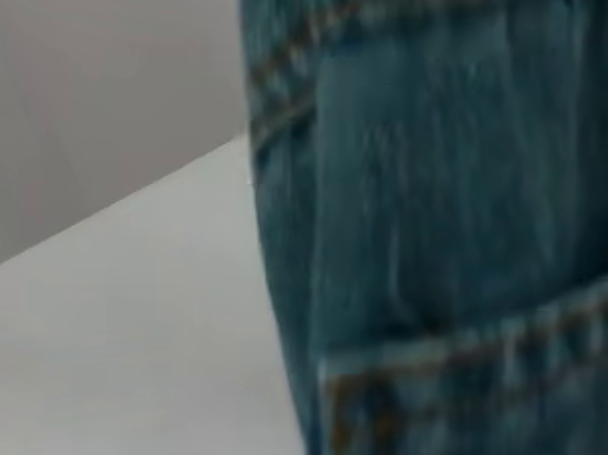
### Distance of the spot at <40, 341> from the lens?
It's 0.626 m away.

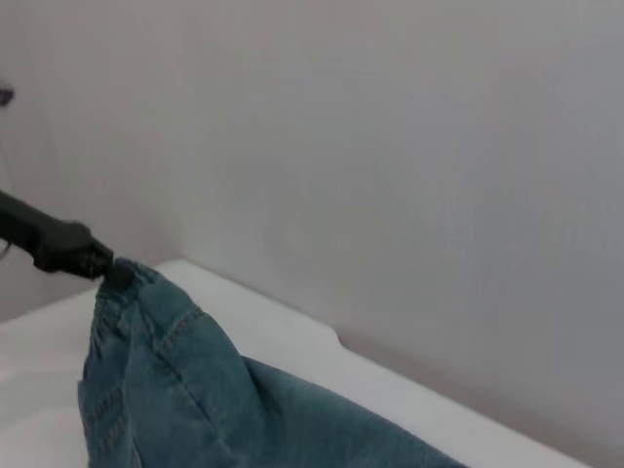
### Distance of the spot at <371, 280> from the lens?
It's 0.629 m away.

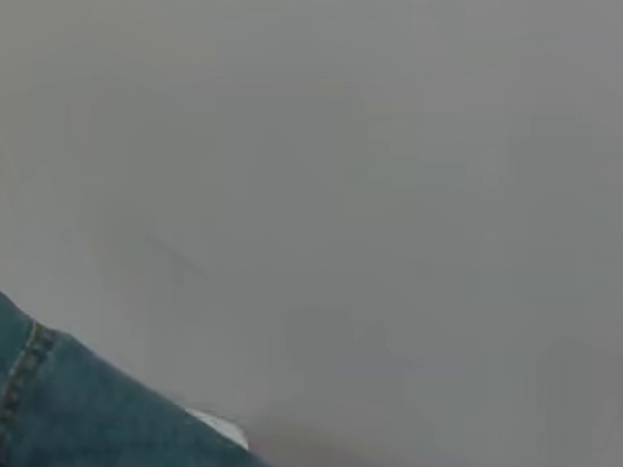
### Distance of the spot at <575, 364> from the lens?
It's 0.497 m away.

